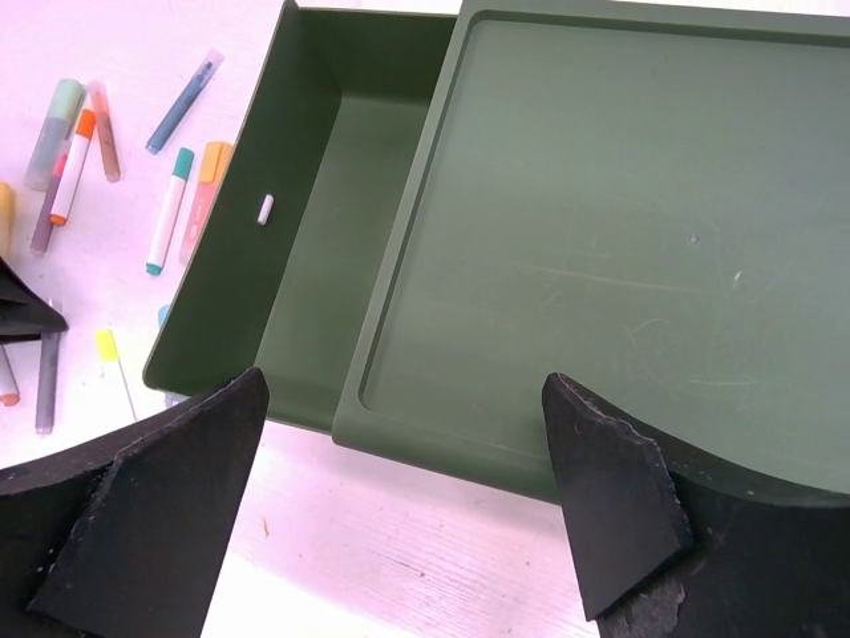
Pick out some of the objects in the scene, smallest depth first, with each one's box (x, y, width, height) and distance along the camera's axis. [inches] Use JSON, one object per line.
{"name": "dark green box", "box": [145, 1, 311, 430], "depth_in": 10.5}
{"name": "white marker", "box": [96, 330, 41, 91], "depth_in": 17.4}
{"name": "white marker", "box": [0, 346, 20, 61], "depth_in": 17.7}
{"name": "white marker", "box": [146, 148, 48, 127], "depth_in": 18.4}
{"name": "orange highlighter", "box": [179, 141, 53, 124], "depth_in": 18.4}
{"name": "white marker", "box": [50, 109, 46, 117], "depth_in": 19.2}
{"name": "blue pen", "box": [146, 49, 78, 105], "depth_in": 20.2}
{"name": "gray marker", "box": [24, 78, 61, 113], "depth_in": 20.6}
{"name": "brown marker", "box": [89, 81, 32, 101], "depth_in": 20.8}

